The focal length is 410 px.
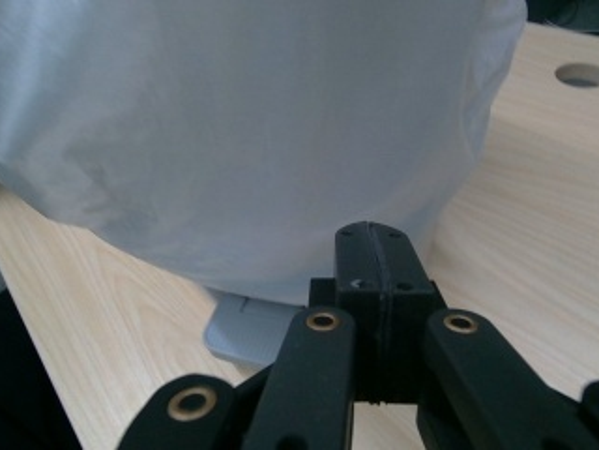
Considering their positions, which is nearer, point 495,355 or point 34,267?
point 495,355

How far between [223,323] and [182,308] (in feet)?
0.213

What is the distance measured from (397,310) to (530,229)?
0.249m

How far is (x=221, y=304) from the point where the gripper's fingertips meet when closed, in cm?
15.5

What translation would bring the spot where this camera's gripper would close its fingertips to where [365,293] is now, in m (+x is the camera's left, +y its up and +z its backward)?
(0.004, -0.007, 0.034)

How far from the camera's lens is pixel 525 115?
1.185 ft

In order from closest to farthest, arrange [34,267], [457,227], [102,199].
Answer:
[102,199] < [457,227] < [34,267]

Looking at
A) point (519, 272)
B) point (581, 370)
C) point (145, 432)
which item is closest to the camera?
point (145, 432)

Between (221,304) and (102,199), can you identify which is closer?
(102,199)

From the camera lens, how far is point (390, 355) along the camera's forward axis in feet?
0.255

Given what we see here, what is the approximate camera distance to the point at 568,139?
1.086ft

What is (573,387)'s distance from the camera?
0.208 metres

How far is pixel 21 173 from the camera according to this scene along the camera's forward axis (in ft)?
0.442

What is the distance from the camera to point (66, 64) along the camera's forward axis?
0.111 meters

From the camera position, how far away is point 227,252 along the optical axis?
0.178 meters

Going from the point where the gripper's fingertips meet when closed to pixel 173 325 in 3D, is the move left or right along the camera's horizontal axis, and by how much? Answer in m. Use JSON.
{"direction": "left", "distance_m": 0.102}

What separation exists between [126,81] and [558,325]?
25.2 centimetres

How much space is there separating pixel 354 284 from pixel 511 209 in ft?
0.851

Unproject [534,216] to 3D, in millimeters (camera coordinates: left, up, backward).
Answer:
(-171, 6, -285)

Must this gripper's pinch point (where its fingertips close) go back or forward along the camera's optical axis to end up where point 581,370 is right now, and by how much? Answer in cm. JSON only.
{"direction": "forward", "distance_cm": 10.1}

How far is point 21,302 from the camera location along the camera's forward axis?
0.321 metres

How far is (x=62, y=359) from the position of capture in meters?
0.281

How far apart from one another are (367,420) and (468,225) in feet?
0.507

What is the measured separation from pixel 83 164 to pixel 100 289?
0.208 meters

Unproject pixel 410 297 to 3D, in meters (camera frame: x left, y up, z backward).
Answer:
(-0.021, -0.014, -0.076)

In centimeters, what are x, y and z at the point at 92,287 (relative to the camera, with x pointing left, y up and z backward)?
(15.6, -4.7, -31.8)

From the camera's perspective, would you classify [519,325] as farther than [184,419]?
Yes
